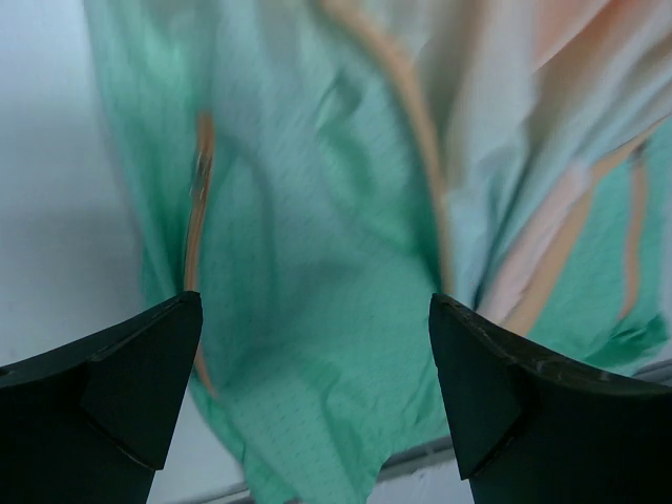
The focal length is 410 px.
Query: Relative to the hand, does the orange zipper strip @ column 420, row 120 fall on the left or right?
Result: right
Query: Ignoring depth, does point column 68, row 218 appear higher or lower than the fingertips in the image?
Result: higher
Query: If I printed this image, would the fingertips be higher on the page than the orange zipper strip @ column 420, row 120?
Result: no
